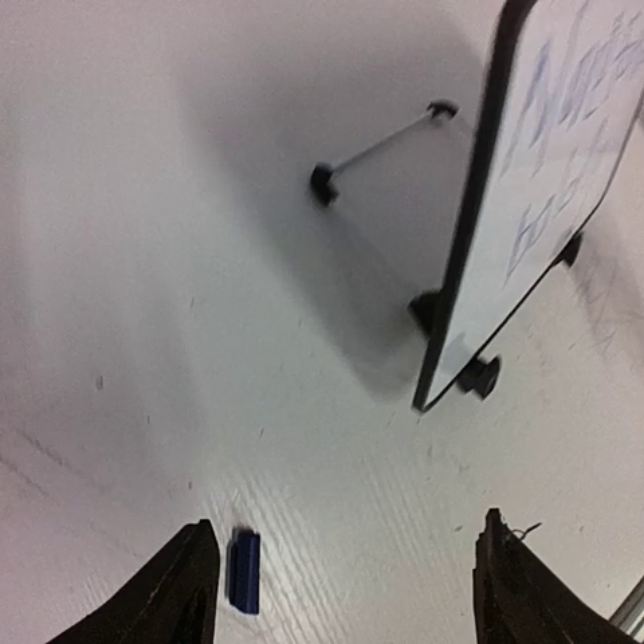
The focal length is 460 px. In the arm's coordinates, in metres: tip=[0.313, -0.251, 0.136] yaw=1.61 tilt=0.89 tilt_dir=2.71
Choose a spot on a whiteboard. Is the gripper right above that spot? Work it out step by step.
Whiteboard: pixel (570, 66)
Where the gripper would land: (219, 497)
Error right in the picture ~ 0.069 m
Error up in the picture ~ 0.147 m
Picture right, in the arm's axes = (cos(yaw), sin(yaw)) = (cos(1.61), sin(1.61)) = (-0.039, 0.999)
Picture up, in the arm's axes = (-sin(yaw), cos(yaw)) = (-0.999, -0.039)
Move = error right * picture right + error up * picture up = 0.069 * (-0.039, 0.999) + 0.147 * (-0.999, -0.039) = (-0.150, 0.063) m
Goal = tip + move = (0.313, -0.251) + (-0.150, 0.063) = (0.163, -0.188) m
Distance to move = sqrt((-0.150)**2 + 0.063**2) = 0.163 m
Lined up (within 0.02 m)? 0.163 >= 0.02, so no
